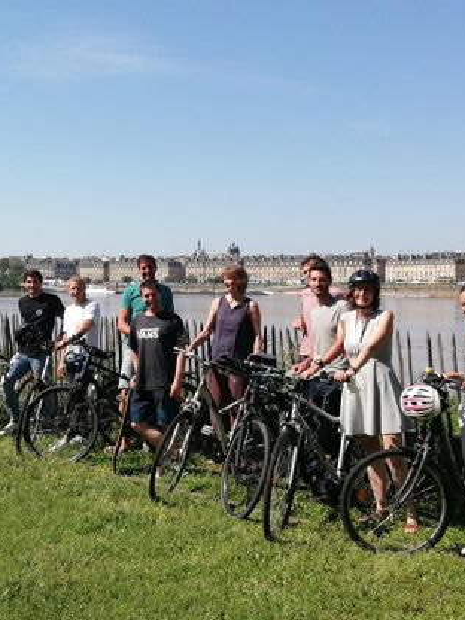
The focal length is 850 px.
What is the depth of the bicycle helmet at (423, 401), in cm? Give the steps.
Edges: (399, 401), (441, 401)
Real size ≈ 24.0 cm
Size in the image = 441 - 399 = 42 px
Distance = focal length × real size / size in the image = 850 × 24.0 / 42 = 485.7 cm
